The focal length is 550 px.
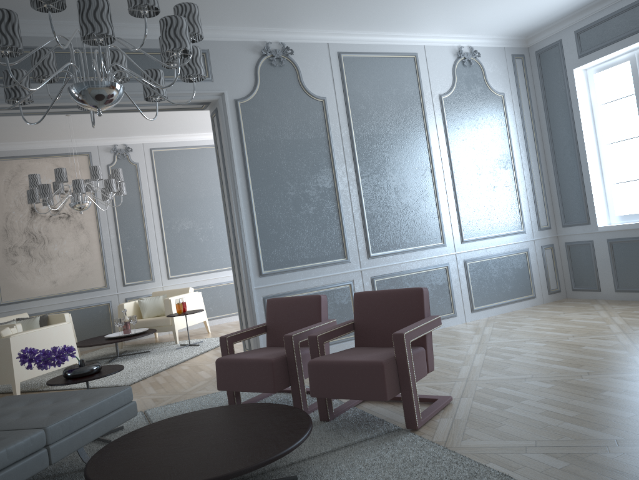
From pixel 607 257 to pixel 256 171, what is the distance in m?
3.44

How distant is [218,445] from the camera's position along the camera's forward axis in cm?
209

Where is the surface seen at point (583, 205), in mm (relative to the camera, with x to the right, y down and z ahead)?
(2601, -240, 5458)

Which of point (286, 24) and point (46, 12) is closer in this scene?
point (46, 12)

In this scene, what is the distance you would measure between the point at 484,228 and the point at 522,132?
1140 mm

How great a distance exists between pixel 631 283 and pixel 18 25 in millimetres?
5170

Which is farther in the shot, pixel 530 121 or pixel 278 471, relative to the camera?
pixel 530 121

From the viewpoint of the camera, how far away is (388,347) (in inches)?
118

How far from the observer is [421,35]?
5.20 meters

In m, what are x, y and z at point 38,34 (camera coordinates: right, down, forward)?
(-1.98, -1.38, 3.89)

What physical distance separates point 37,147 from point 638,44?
6.83m

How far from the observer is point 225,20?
4.28 m

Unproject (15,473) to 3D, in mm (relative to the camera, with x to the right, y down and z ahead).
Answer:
(-1123, 896, 2043)

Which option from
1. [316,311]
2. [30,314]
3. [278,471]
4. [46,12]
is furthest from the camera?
[30,314]

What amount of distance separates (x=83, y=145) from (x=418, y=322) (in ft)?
19.7

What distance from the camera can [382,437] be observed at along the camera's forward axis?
8.41 feet

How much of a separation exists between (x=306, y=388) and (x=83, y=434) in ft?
4.90

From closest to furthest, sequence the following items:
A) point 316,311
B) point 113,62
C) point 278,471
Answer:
1. point 278,471
2. point 113,62
3. point 316,311

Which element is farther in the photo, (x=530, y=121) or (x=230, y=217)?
(x=530, y=121)

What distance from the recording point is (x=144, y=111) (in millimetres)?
4393

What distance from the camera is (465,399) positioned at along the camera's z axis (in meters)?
2.96

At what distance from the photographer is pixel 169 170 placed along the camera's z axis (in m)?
7.80

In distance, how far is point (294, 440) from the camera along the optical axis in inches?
80.0
